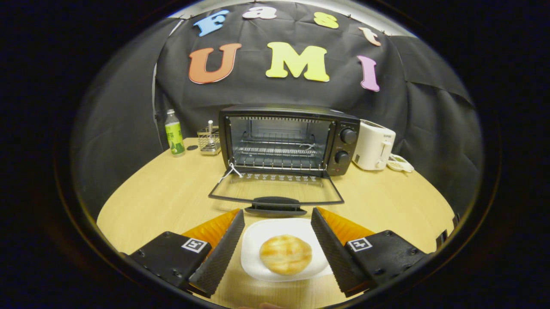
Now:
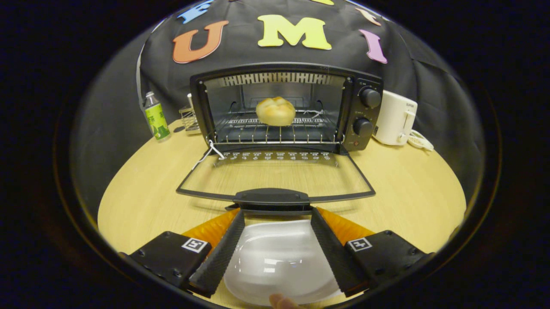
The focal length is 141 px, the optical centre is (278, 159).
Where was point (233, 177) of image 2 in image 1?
[246, 191]
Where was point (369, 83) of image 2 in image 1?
[348, 124]
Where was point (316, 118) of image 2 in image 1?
[309, 150]
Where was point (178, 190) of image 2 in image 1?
[210, 196]
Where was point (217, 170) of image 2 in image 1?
[233, 185]
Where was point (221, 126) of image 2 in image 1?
[235, 152]
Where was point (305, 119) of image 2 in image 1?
[300, 151]
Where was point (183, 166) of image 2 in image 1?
[202, 180]
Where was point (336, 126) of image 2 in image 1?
[322, 157]
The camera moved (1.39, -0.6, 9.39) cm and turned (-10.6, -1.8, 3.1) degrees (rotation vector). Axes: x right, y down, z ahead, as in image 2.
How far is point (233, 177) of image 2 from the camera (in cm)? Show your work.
Same point in image 1: (246, 191)
Lens distortion: too large to triangulate
Depth ≈ 22.3 cm
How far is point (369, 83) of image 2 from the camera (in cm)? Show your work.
Same point in image 1: (348, 124)
Lens distortion: too large to triangulate
Depth ≈ 15.3 cm
